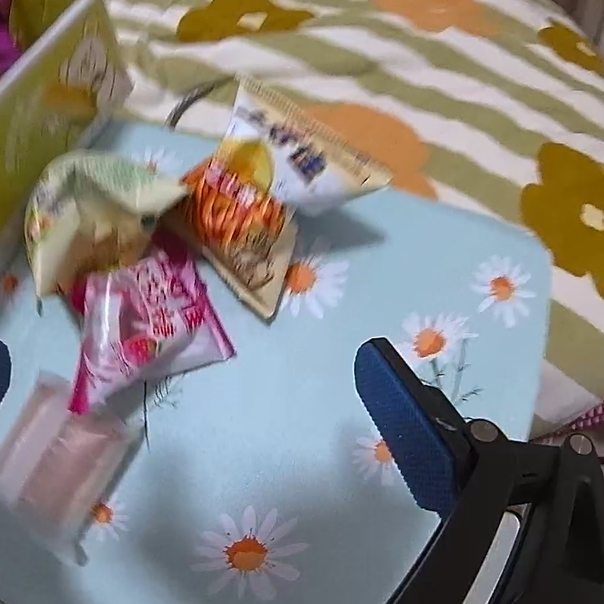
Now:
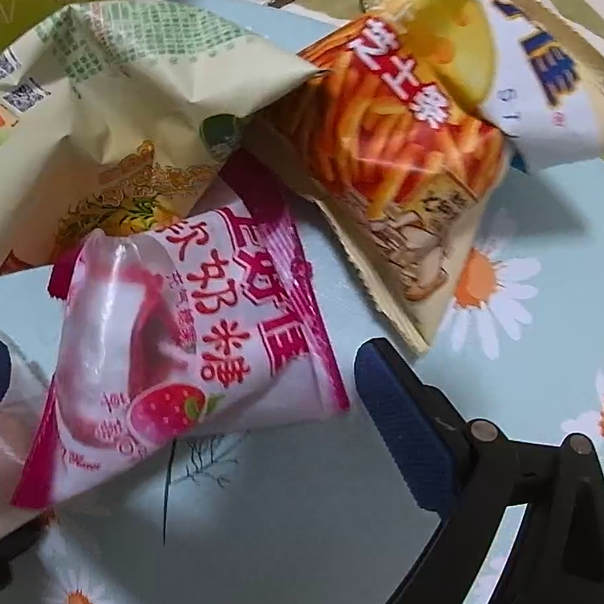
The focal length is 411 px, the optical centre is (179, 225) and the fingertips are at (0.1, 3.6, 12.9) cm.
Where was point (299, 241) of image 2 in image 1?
[196, 268]
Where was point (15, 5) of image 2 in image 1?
[27, 148]
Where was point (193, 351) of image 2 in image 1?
[148, 322]
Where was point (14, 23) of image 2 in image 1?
[26, 158]
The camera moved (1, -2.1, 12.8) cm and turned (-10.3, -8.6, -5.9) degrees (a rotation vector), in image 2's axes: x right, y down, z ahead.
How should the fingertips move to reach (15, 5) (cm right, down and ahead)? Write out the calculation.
Match in image 1: (27, 148)
Lens distortion: too large to triangulate
Depth by eye ≈ 14.4 cm
Right of the camera ≈ -6.8 cm
Down from the camera ≈ -9.2 cm
Offset = (right, down, depth) − fingertips = (-6.8, -9.2, 14.4) − (0.1, 3.6, 12.9) = (-6.9, -12.8, 1.5) cm
Between the fingers? no
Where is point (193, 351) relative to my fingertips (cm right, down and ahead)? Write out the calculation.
Match in image 1: (148, 322)
Lens distortion: small
Corrected for the turn = (148, 322) rotated by (10.3, 8.6, 5.9) degrees = (204, 246)
Disparity in y = 246 − 351 = -105 px
Pixels from centre = 246 − 225 = 21 px
Depth = (focal length × move down − pixels from centre × move ahead) ÷ disparity = (411 × (-2.1) − 21 × 12.8) ÷ (-105) = (-863.1 − 268.8) ÷ (-105) = -1131.9 ÷ (-105) = 10.8 cm
Right of the camera = (x − centre x) × depth ÷ focal length = (193 − 179) × 10.8 ÷ 411 = 0.4 cm
Down from the camera = (y − centre y) × depth ÷ focal length = (351 − 225) × 10.8 ÷ 411 = 3.3 cm
Offset = (right, down, depth) − fingertips = (0.4, 3.3, 10.8) − (0.1, 3.6, 12.9) = (0.3, -0.3, -2.1) cm
Between the fingers? yes
